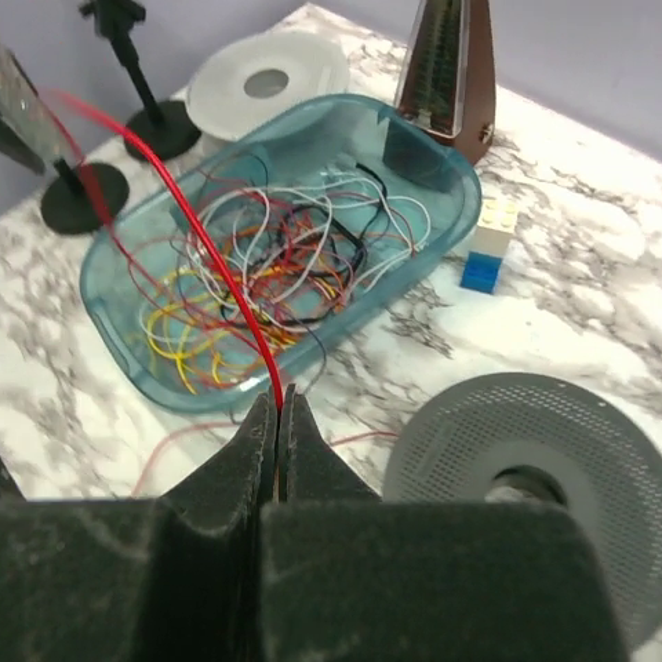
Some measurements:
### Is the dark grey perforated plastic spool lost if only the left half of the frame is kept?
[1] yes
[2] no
[1]

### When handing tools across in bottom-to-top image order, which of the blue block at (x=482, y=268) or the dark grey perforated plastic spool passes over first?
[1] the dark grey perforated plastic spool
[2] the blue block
[1]

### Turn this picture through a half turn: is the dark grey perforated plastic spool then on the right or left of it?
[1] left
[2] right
[1]

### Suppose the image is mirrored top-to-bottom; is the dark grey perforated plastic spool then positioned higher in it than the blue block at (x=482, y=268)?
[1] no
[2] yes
[2]

